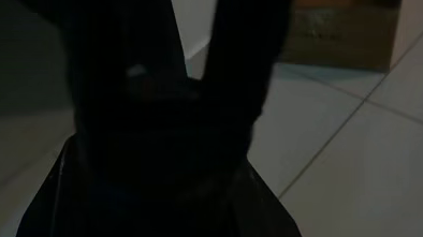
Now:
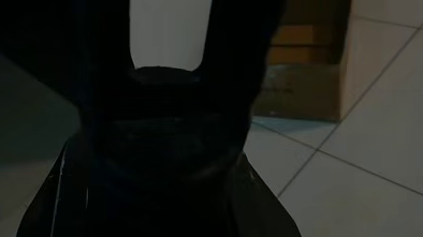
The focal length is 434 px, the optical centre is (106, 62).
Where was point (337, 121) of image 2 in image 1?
[387, 70]
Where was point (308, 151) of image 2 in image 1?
[355, 102]
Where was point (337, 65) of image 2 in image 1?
[395, 10]
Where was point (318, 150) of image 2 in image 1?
[365, 101]
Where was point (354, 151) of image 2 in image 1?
[405, 102]
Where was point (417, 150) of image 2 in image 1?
out of view
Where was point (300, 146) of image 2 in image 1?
[345, 96]
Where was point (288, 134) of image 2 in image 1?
[331, 84]
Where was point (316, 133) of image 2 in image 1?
[362, 83]
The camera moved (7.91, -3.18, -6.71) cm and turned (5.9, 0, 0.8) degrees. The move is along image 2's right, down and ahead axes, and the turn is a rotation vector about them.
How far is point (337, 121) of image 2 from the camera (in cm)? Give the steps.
Same point in image 1: (387, 70)
Lens distortion: small
Without the rotation = (387, 70) rotated by (-5.9, 0, -0.8) degrees = (389, 111)
Parallax in x = 389 - 337 = 52 px
Pixels from centre = 389 - 106 = 283 px
Depth = (focal length * move right - pixels from centre * move ahead) / parallax = (434 * 7.91 - 283 * (-6.71)) / 52 = (3432.94 - (-1898.93)) / 52 = 5331.87 / 52 = 102.5 cm
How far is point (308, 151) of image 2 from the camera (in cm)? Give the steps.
Same point in image 1: (355, 102)
Lens distortion: small
Without the rotation = (355, 102) rotated by (-5.9, 0, -0.8) degrees = (359, 144)
Parallax in x = 359 - 308 = 51 px
Pixels from centre = 359 - 106 = 253 px
Depth = (focal length * move right - pixels from centre * move ahead) / parallax = (434 * 7.91 - 253 * (-6.71)) / 51 = (3432.94 - (-1697.63)) / 51 = 5130.57 / 51 = 100.6 cm
